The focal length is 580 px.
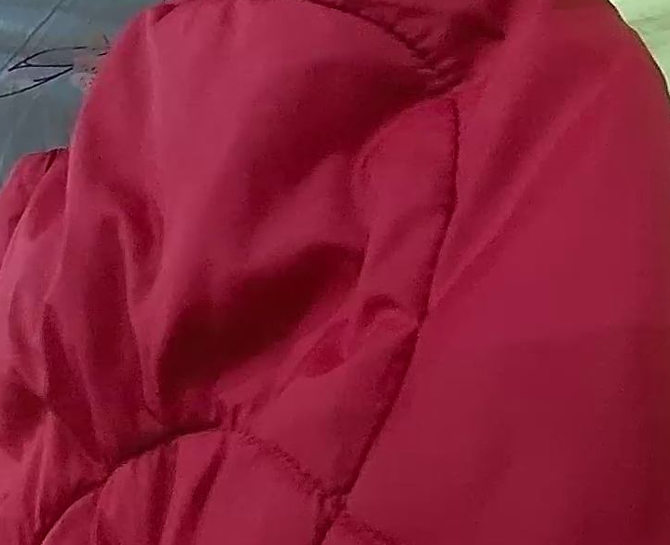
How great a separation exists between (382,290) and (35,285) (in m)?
0.095

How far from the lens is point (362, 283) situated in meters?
0.086

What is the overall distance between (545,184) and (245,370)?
5.6cm

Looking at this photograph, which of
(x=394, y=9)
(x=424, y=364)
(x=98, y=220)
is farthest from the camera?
(x=98, y=220)

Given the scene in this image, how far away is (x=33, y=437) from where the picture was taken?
0.130 metres

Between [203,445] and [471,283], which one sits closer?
[471,283]

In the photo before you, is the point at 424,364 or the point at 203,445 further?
the point at 203,445

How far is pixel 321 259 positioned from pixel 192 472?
4.4 cm

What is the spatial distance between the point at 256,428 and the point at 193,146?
0.054 m

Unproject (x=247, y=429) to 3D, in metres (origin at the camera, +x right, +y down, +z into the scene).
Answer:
(-0.015, 0.025, 0.091)

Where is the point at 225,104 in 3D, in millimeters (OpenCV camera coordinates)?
(-21, -32, 104)

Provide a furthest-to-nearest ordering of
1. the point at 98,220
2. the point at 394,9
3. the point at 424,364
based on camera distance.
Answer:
the point at 98,220 > the point at 394,9 > the point at 424,364

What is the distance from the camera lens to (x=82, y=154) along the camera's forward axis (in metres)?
0.127

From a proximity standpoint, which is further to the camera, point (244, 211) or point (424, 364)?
point (244, 211)

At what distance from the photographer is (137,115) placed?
4.84 inches

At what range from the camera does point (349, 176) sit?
93 mm

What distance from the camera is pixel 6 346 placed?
13.5 cm

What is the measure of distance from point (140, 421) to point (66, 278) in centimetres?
3.8

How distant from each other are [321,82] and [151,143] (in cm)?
4.2

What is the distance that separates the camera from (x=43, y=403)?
0.125m

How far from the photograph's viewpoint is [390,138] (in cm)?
9.2

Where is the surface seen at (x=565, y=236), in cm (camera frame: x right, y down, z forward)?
(2.8, -0.6, 6.8)

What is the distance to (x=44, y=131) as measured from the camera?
34.8cm
